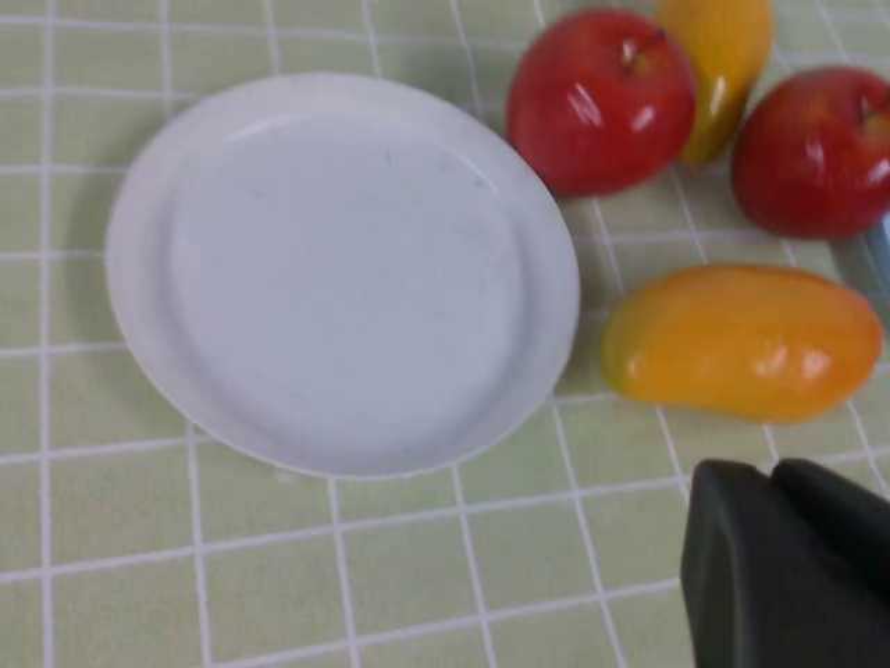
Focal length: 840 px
Operator: Say the mango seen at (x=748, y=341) is blown rightward. Does it drift toward the edge or the middle of the image?
Robot: the edge
Operator: For a person standing where the camera is and facing the same way, which hand, right or left, is farther from the mango?
Robot: left
Operator: Set down on a tray, which would leave more free space on it, the white plate seen at (x=341, y=267) or the mango?
Robot: the mango
Operator: With only a small cloth at hand, which would be easier to cover completely, the mango or the white plate seen at (x=341, y=267)?
Robot: the mango
